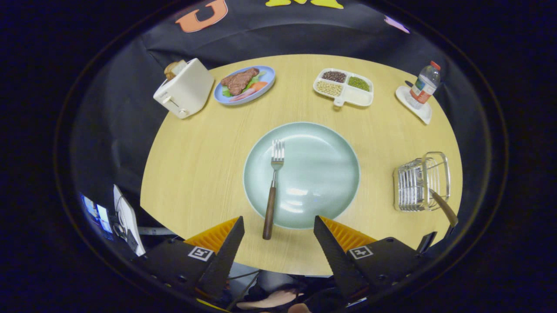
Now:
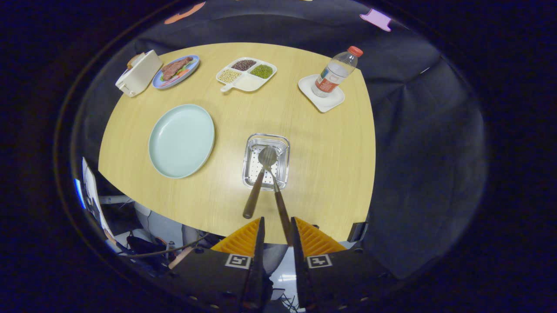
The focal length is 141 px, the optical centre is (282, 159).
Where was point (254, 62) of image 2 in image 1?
[343, 74]
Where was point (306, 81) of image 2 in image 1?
[400, 94]
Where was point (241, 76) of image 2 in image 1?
[345, 89]
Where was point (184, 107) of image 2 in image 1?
[294, 125]
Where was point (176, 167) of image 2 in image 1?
[301, 210]
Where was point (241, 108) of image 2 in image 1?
[366, 126]
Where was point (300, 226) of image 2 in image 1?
on the gripper
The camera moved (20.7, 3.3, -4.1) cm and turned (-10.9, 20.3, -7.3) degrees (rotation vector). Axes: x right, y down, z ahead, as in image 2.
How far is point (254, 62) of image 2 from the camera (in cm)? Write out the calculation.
Match in image 1: (343, 74)
Lens distortion: too large to triangulate
Estimated depth ≈ 35.0 cm
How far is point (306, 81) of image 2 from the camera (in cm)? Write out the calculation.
Match in image 1: (400, 94)
Lens distortion: too large to triangulate
Estimated depth ≈ 37.2 cm
